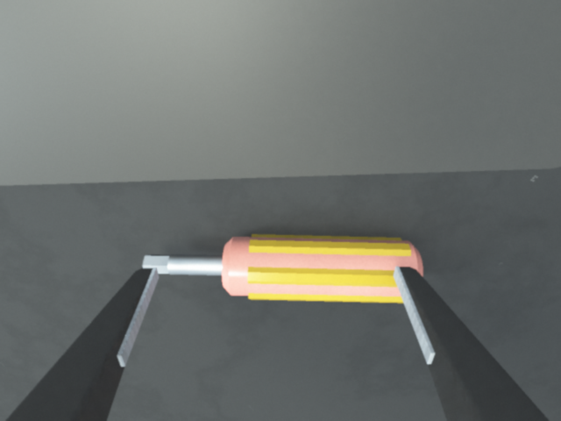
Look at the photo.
Is pixel 387,173 nearer the camera than pixel 353,311, or is it the reverse? Return JSON. Answer: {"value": "pixel 387,173"}
How much distance lies between the screwdriver at pixel 301,267 and pixel 301,29, point to point? Measure in millimetres. Roughly is fine. Return JSON. Answer: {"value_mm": 79}
Can you tell how far pixel 301,29 is from the camera? Measure in millimetres. Roughly is fine. Return JSON. Answer: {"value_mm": 114}
In three-dimensional space, how far apart are pixel 346,124 and pixel 387,173? Measure in millimetres. Roughly is fine. Return JSON. Answer: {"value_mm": 25}
